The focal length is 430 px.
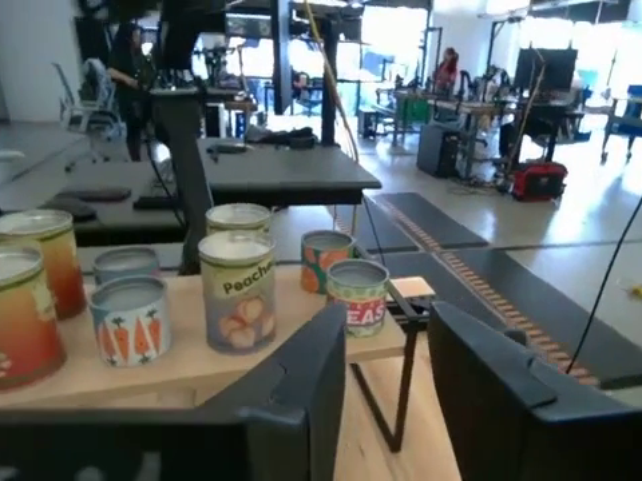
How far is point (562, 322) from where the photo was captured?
2274mm

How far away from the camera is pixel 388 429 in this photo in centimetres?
51.2

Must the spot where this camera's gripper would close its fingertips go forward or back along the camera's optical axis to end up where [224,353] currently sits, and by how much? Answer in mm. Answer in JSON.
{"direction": "forward", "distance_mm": 302}

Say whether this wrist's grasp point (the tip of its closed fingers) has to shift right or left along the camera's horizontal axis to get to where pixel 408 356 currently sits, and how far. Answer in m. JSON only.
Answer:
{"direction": "right", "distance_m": 0.070}

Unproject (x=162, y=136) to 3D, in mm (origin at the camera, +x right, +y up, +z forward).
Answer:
(-227, 149, 641)

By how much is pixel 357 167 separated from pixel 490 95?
4.11 metres

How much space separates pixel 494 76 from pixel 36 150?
5056 mm

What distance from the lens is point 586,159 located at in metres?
4.90

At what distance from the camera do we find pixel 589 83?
15.231 ft

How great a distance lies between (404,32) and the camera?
487.2 centimetres

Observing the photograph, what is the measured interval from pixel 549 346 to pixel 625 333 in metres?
0.53

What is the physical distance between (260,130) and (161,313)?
112.8 cm

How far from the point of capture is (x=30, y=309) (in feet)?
1.15

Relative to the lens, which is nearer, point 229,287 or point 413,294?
point 229,287

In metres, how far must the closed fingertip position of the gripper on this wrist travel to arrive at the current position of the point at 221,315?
0.31

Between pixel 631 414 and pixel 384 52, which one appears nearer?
pixel 631 414

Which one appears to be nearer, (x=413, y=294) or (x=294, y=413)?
(x=294, y=413)

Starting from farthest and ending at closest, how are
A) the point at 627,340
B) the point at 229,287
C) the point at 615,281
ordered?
the point at 615,281 > the point at 627,340 > the point at 229,287

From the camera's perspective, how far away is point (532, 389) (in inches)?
2.39

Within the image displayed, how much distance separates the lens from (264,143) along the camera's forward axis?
4.613ft

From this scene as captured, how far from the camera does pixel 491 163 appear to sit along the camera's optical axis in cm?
463.4

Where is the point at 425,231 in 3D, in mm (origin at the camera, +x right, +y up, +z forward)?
(857, 70, 3480)

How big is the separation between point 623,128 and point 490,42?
1.74 meters

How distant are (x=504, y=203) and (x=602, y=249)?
114.9 cm

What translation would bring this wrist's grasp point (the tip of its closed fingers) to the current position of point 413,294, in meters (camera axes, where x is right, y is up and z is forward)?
(0.156, -0.082, 0.692)

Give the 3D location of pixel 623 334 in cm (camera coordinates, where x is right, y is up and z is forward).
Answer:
(162.3, -50.6, 219.1)

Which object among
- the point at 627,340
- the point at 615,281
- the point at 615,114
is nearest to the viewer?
the point at 627,340
